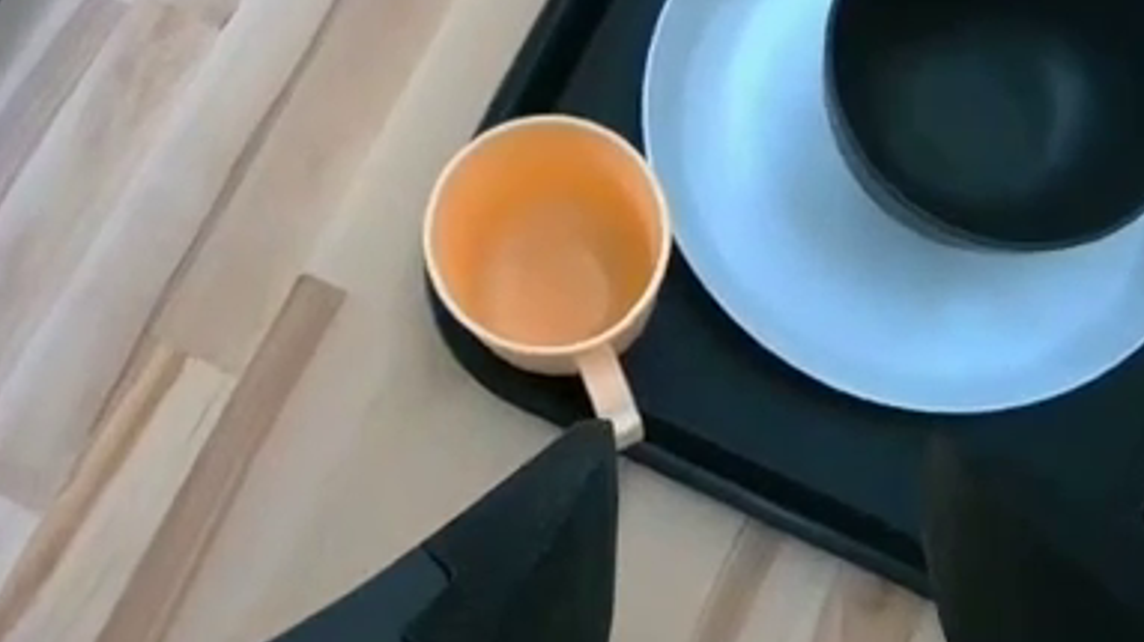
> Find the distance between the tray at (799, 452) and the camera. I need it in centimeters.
It's 42.0 centimeters away.
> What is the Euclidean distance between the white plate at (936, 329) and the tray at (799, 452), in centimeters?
Roughly 8.3 centimeters in a straight line.
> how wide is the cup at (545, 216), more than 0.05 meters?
yes
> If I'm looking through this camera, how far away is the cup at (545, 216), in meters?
About 0.401 meters.
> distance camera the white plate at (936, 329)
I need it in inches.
Close to 17.0 inches.
